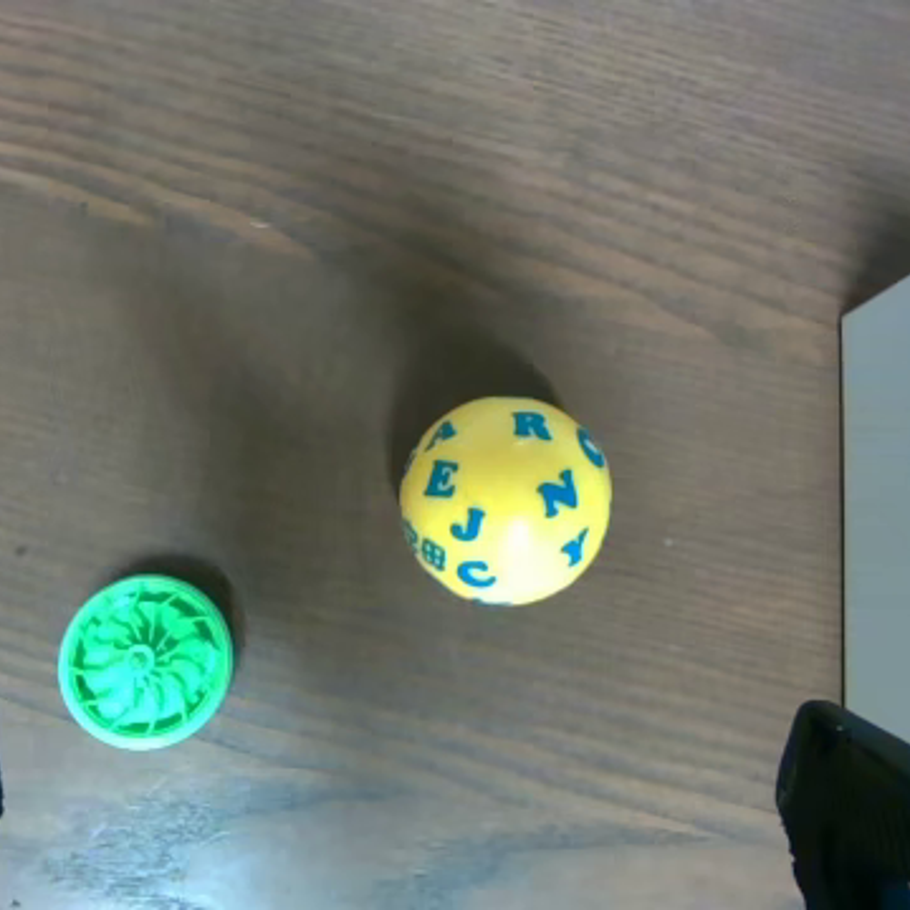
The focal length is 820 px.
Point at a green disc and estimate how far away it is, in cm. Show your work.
Location: (145, 658)
Opposite edges: (106, 742), (185, 584)
Size in the image = √((185 − 106)² + (742 − 584)²) = 177 px
True size ≈ 5.1 cm
Depth = focal length × true size ÷ size in the image = 820 × 5.1 ÷ 177 = 23.6 cm
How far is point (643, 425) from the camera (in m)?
0.310
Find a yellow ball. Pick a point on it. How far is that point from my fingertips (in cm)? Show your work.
Where the fingertips would meet: at (368, 747), depth ≈ 9.5 cm
Yellow ball: at (504, 484), depth ≈ 23.2 cm
Forward = object depth − fingertip depth = 23.2 − 9.5 = 13.7 cm
Right of the fingertips ≈ 3.7 cm
Down from the fingertips ≈ -2.6 cm
Distance = √(forward² + right² + down²) = √(13.7² + 3.7² + (-2.6)²) = 14.4 cm
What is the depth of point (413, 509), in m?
0.249
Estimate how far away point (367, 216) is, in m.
0.319
